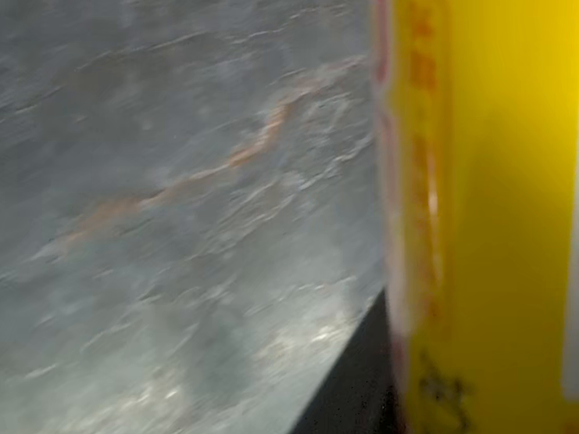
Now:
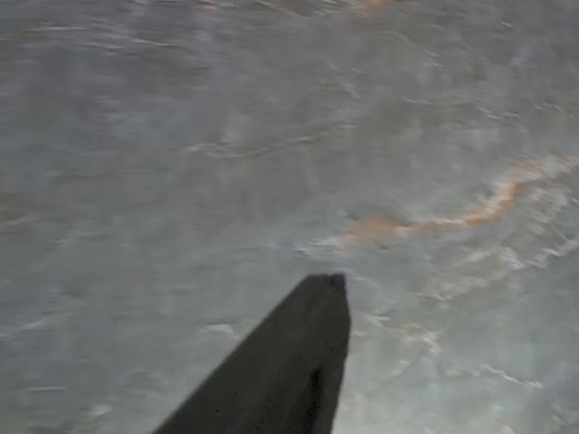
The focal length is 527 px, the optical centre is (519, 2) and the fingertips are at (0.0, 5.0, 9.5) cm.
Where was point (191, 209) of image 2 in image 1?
out of view
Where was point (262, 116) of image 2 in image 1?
out of view
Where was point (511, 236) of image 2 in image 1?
[291, 160]
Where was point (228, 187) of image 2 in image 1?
out of view
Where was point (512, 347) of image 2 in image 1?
[316, 259]
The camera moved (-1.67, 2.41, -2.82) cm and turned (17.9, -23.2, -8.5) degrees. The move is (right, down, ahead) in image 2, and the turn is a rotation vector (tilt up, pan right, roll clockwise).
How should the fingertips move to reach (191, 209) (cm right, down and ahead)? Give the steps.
Same point in image 1: out of view, so can't triangulate
Estimated depth ≈ 21.9 cm
Right of the camera ≈ -13.7 cm
Down from the camera ≈ 8.1 cm
From the fingertips = (right, down, depth) − fingertips = (-13.7, 8.1, 21.9) − (0.0, 5.0, 9.5) = (-13.7, 3.1, 12.4) cm
Is that point where the fingertips would close? no
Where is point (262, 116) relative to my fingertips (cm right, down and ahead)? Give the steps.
Same point in image 1: out of view, so can't triangulate
Estimated depth ≈ 23.6 cm
Right of the camera ≈ -11.5 cm
Down from the camera ≈ 4.8 cm
From the fingertips = (right, down, depth) − fingertips = (-11.5, 4.8, 23.6) − (0.0, 5.0, 9.5) = (-11.5, -0.2, 14.1) cm
Is that point where the fingertips would close? no
